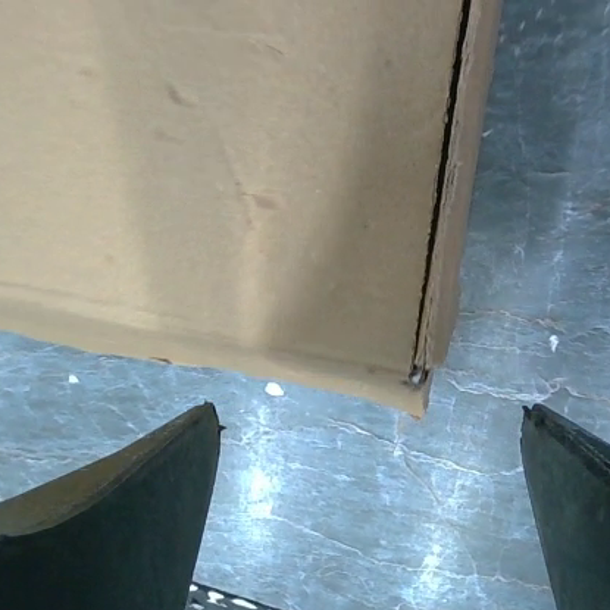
how far is the cardboard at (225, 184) away from the gripper tips
A rough figure will do. Answer in a sentence. Distance from the claw tips to the cardboard is estimated at 67 mm.
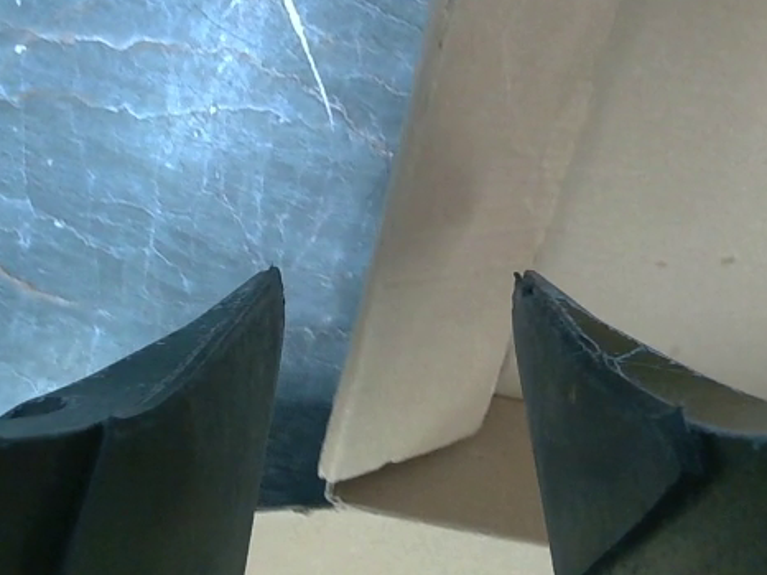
how far is the box at (670, 117) away from the gripper tips
A rough figure will do. Answer in a sentence. Distance from the claw tips to the box at (670, 117) is estimated at 114 mm.
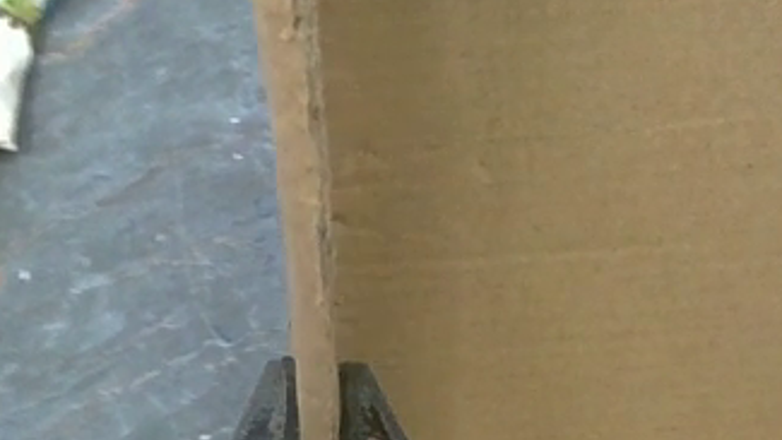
how far is the cardboard at (670, 3) away from the gripper tips
A rough figure will do. Answer in a sentence. Distance from the claw tips to the cardboard at (670, 3) is estimated at 87 mm.
